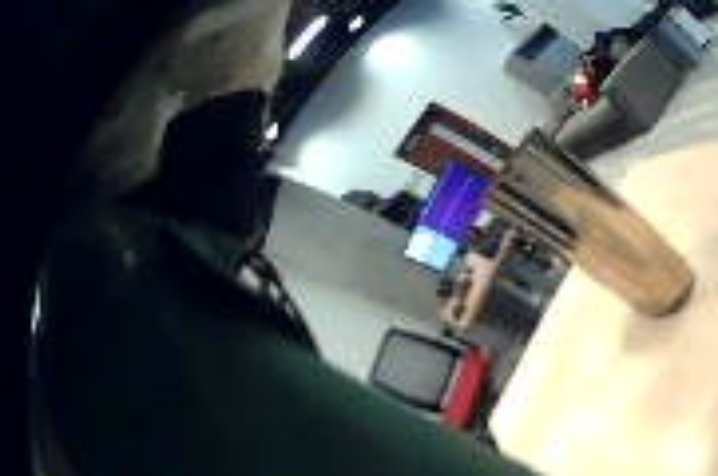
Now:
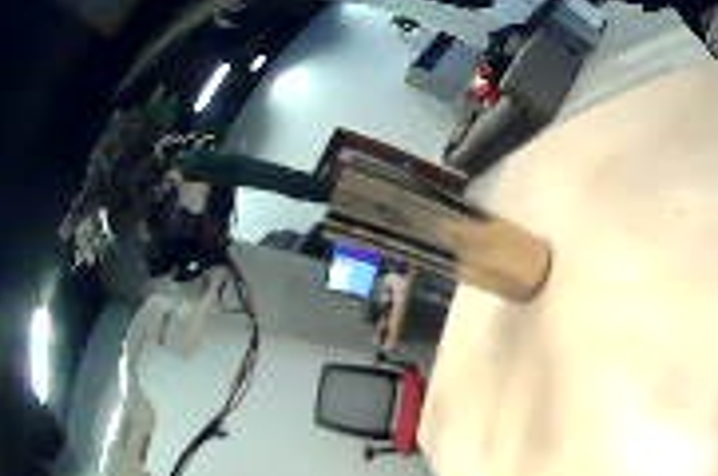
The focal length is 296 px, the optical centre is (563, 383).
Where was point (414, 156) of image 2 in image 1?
[502, 142]
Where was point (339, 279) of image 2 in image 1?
[418, 249]
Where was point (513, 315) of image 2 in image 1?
[634, 325]
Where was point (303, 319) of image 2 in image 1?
[374, 280]
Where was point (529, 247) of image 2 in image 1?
[676, 264]
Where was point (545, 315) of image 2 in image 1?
[675, 334]
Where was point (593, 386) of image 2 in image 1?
out of view
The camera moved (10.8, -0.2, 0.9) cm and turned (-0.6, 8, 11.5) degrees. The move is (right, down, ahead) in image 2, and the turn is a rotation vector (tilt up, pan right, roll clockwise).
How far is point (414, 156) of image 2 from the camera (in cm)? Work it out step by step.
Match in image 1: (502, 142)
Lens distortion: too large to triangulate
Depth ≈ 294.9 cm
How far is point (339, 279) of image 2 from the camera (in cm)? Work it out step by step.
Match in image 1: (418, 249)
Lens distortion: too large to triangulate
Depth ≈ 167.4 cm
